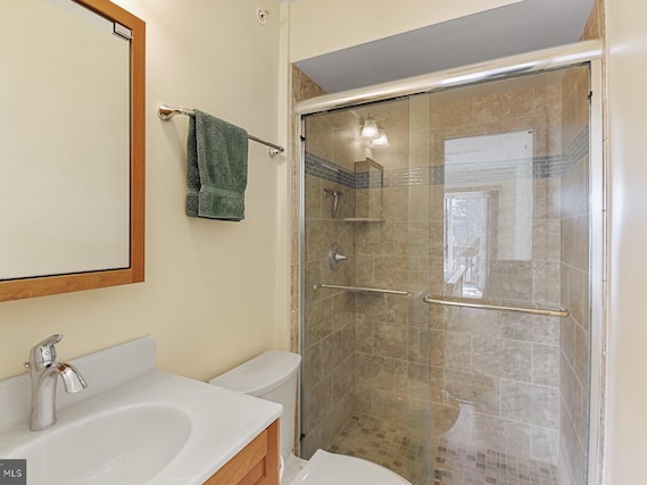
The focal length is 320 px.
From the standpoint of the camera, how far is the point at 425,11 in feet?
4.68

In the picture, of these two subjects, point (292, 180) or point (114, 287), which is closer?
point (114, 287)

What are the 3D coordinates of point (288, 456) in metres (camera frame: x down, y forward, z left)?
(0.93, 1.39, 0.16)

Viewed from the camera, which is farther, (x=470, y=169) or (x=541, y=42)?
(x=470, y=169)

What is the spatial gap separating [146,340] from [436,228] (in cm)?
175

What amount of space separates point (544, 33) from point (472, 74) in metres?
0.46

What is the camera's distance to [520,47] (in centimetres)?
162

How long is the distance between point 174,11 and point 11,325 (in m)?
1.10

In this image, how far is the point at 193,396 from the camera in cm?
88

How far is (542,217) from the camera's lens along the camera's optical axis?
1.93 m

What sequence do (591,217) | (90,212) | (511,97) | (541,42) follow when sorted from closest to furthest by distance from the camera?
(90,212), (591,217), (541,42), (511,97)

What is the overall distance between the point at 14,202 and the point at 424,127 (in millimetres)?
1857

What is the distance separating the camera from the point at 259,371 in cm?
133

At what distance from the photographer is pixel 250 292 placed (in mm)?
1511

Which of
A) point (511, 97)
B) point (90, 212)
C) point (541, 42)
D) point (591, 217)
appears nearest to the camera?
point (90, 212)

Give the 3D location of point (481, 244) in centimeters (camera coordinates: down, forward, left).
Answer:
(2, 208, -100)

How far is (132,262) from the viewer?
928 mm

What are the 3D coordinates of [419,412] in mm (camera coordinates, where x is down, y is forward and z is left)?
(1025, 1946, -569)

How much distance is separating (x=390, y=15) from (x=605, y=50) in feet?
2.78

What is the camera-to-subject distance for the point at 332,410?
201cm

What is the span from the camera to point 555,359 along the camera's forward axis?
1915 millimetres

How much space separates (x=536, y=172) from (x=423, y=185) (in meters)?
0.63

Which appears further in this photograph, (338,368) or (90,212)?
(338,368)
